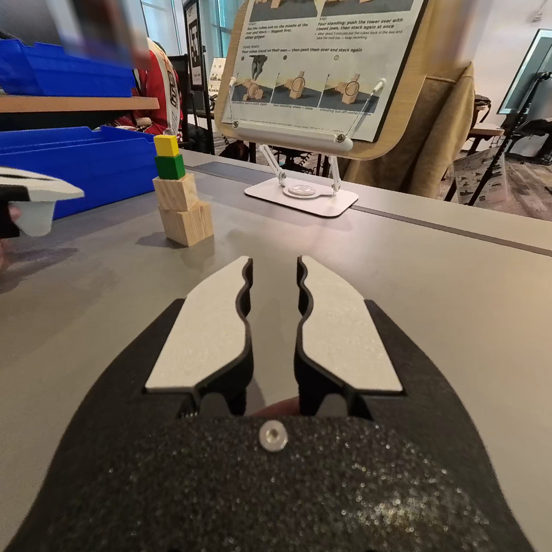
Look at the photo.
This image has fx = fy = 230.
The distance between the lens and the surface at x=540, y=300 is 273 millimeters.
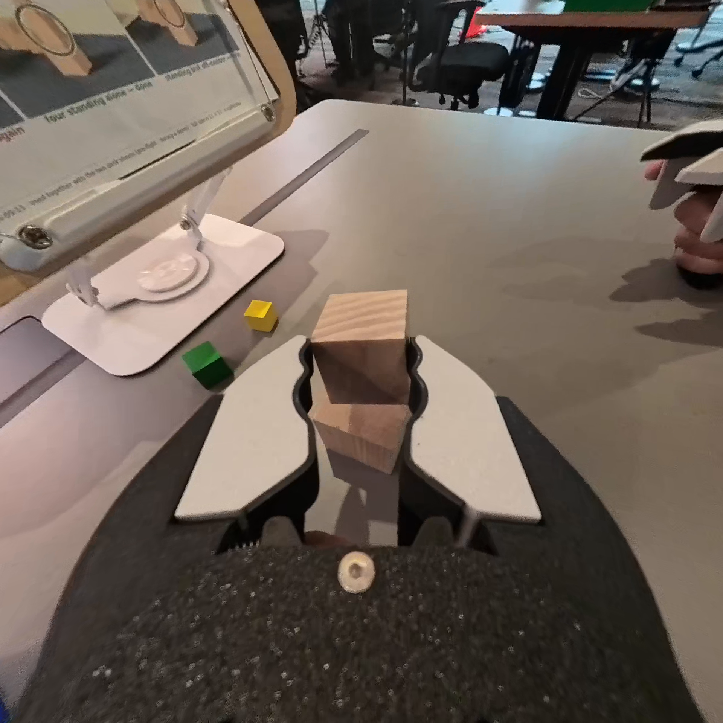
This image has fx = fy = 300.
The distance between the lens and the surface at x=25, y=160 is 162 millimeters.
